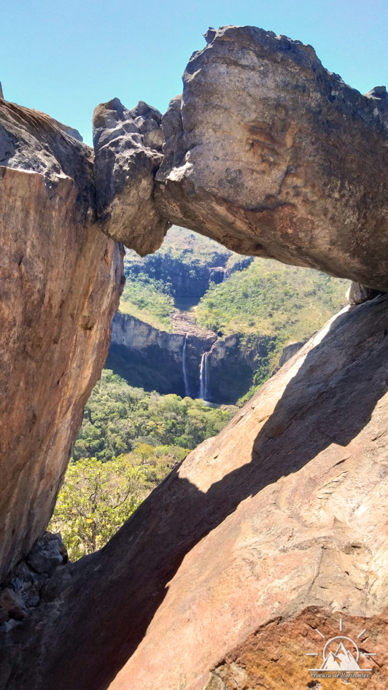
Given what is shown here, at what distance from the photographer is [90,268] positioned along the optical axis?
9469 mm

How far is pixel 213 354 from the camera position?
77188 mm

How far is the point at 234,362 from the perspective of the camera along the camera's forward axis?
76.4 m

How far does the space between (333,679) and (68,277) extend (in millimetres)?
6891

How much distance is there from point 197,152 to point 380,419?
216 inches

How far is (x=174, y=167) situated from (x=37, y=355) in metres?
4.25

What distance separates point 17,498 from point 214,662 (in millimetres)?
5662

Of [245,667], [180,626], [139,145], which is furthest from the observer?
[139,145]

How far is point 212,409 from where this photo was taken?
206ft

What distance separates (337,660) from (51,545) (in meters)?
8.68

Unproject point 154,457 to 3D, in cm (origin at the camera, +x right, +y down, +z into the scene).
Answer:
(-345, 987, 3934)

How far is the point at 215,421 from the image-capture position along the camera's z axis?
55.2 metres

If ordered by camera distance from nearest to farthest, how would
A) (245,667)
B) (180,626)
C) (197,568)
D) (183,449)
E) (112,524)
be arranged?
(245,667) → (180,626) → (197,568) → (112,524) → (183,449)

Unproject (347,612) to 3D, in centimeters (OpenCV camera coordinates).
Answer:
(149, 259, 436)

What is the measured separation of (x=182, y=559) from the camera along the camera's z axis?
7.43m

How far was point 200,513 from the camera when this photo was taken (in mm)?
8672

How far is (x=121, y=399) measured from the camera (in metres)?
59.6

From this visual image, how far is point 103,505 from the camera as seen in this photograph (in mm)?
18281

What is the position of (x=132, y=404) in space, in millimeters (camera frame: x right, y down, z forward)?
(-8047, 7783, 58719)

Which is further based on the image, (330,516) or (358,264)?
(358,264)

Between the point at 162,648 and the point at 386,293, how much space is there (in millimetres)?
8254

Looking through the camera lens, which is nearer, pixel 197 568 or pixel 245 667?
pixel 245 667

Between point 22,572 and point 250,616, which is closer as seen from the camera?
point 250,616
